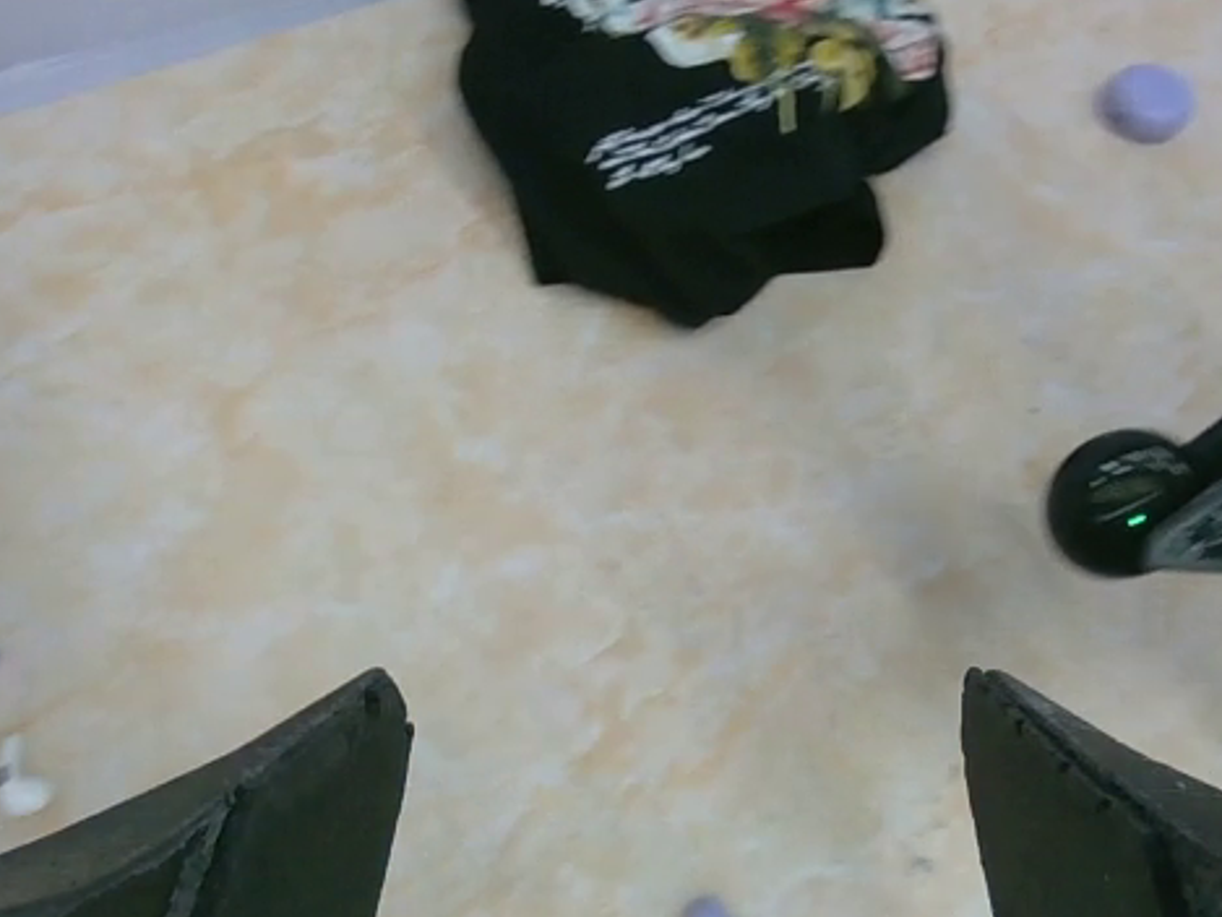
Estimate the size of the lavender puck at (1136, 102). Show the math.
Actual span ≈ 5.3 cm
Endpoints: (1100, 102), (1194, 102)
Span in the image = 1194 - 1100 = 94 px
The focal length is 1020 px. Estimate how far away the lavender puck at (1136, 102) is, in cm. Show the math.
Depth = focal length * actual span / span in the image = 1020 * 5.3 / 94 = 57.5 cm
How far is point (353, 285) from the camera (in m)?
0.482
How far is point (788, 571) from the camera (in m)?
0.445
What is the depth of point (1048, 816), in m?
0.114
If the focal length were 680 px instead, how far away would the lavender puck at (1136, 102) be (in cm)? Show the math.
Depth = focal length * actual span / span in the image = 680 * 5.3 / 94 = 38.3 cm
